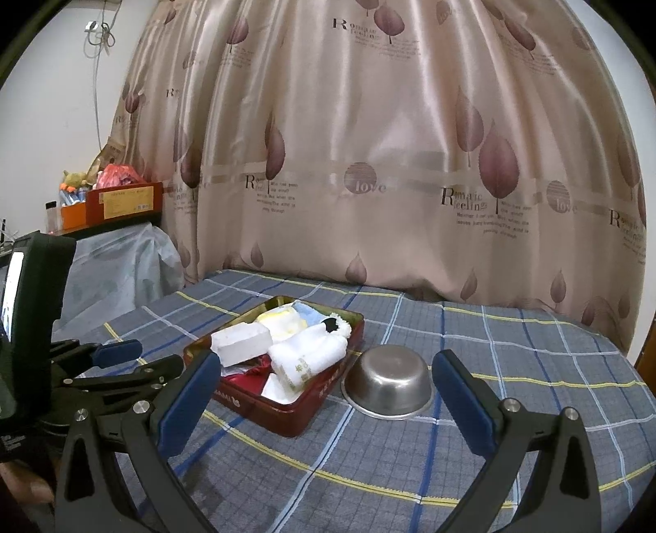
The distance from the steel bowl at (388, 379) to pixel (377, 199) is 42.0 cm.
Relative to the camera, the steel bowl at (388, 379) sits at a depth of 27.3 cm.
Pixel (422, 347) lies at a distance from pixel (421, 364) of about 11.4 cm.
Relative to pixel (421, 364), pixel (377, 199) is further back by 26.9 cm.
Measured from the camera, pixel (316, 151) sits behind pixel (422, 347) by 15.0 cm.
